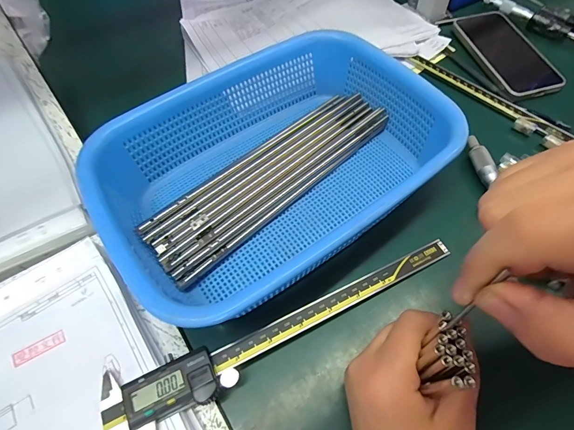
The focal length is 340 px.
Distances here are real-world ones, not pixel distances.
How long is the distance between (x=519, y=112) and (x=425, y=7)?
0.209 m

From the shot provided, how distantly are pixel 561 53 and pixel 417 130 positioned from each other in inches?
11.55

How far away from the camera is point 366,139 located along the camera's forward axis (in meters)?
0.346

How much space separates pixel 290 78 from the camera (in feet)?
1.243

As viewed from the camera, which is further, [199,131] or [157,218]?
[199,131]

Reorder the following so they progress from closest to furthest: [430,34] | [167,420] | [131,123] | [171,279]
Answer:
[167,420] < [171,279] < [131,123] < [430,34]

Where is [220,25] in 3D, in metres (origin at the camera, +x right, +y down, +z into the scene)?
(-0.090, -0.259, 0.474)

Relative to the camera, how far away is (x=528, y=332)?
0.108m

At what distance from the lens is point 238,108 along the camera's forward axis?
38.6 centimetres

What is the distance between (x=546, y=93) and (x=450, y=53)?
12.2 cm

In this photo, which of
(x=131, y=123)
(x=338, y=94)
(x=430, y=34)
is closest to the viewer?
(x=131, y=123)

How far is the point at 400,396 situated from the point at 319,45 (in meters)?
0.322

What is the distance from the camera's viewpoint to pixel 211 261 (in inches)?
11.36

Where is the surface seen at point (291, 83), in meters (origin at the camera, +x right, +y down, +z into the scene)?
(0.007, -0.148, 0.384)

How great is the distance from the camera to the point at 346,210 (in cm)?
34.1

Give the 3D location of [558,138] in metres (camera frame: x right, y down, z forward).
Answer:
(0.287, -0.081, 0.336)

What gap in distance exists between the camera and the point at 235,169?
0.337 meters

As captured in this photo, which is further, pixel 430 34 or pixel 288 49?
pixel 430 34

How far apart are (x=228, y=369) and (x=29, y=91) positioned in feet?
1.172

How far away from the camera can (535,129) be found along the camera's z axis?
344 mm

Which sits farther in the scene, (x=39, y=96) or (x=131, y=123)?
(x=39, y=96)

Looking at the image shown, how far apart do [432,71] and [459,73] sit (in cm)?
3.7

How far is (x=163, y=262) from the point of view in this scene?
0.285m
